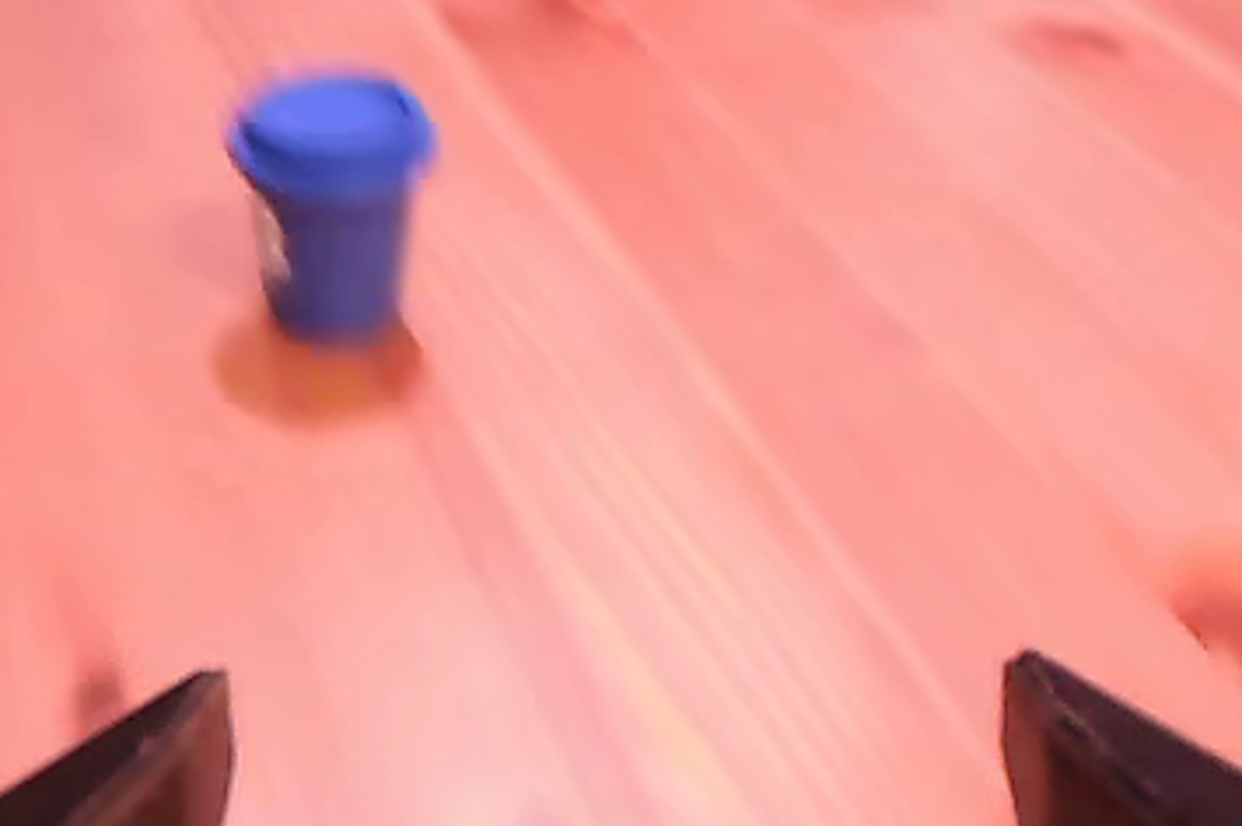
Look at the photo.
will need to grip the cup near 337,145, how wide is it 28 millimetres wide.
What's the real length of the cup near 337,145, longest dimension? That's around 48 millimetres.
Give me the range from the camera to the cup near 337,145. That's 266 millimetres.
